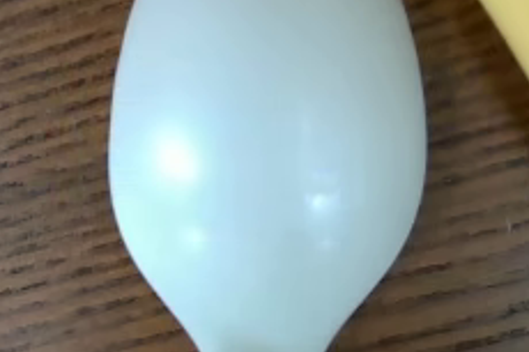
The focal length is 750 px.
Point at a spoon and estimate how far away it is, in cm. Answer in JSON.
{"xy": [270, 104], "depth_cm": 7.8}
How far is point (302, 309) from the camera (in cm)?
8.4
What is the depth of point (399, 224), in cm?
8.4
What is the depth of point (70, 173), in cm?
8.9
